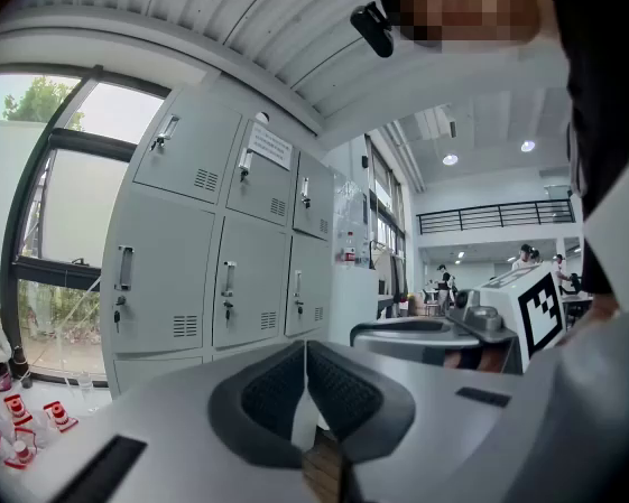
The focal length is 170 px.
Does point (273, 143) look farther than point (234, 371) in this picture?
Yes

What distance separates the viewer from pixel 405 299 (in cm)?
243.0

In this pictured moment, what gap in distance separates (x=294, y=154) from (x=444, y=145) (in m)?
6.424

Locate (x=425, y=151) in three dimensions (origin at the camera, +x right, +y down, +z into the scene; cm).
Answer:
(386.6, -345.2, 487.6)

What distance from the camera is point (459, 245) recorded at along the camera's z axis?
5165 mm

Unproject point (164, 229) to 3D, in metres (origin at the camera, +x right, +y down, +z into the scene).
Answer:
(-0.409, -0.066, 0.362)

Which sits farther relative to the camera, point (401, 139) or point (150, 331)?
point (401, 139)

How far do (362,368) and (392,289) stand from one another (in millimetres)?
2353

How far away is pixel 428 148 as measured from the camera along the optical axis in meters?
4.692

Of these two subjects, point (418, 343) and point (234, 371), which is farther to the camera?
point (418, 343)

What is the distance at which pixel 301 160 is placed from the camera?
802 millimetres

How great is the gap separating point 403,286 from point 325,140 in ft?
7.391

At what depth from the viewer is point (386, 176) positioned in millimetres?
5127

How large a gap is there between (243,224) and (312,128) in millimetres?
1643

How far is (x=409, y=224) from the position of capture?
549.8 cm

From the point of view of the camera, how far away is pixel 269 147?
0.660 m

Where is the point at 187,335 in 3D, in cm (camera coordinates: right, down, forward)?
(-36.4, 24.4, 38.0)

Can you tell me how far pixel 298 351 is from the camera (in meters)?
0.094

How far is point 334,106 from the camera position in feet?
5.034

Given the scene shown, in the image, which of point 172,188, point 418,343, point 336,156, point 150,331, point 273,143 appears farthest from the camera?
point 336,156

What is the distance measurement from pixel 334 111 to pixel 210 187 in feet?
6.073

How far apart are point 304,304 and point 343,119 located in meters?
1.844

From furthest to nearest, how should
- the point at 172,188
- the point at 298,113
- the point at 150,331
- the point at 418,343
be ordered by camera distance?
the point at 298,113 → the point at 172,188 → the point at 150,331 → the point at 418,343
